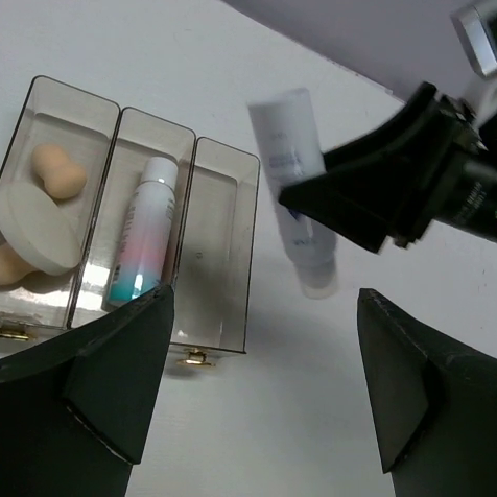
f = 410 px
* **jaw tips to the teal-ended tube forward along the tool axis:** 7.2 in
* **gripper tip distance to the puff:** 10.6 in
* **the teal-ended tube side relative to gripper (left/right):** left
